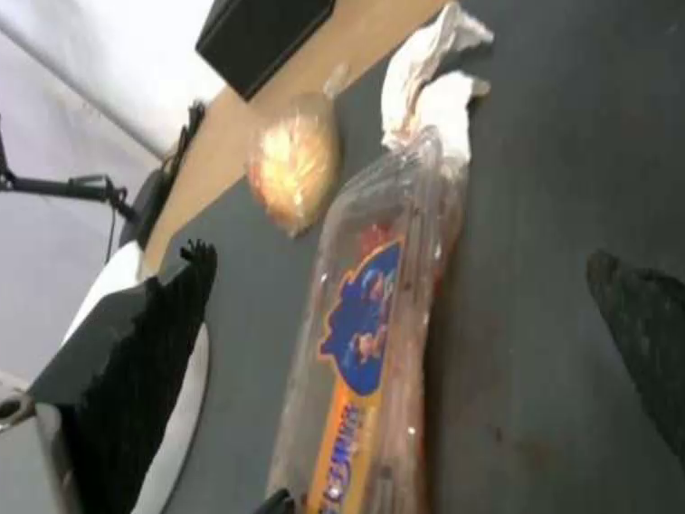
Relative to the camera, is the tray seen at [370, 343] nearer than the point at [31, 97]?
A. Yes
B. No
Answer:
A. Yes
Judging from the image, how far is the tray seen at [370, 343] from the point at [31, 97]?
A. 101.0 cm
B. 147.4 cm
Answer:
A. 101.0 cm
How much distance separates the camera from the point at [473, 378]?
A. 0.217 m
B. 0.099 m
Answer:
A. 0.217 m
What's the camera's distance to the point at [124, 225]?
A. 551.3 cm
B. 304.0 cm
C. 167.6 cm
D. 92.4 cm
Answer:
D. 92.4 cm
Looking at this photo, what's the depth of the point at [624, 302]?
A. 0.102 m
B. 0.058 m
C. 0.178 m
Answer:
A. 0.102 m
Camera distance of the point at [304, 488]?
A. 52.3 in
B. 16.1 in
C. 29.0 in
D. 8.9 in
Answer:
D. 8.9 in
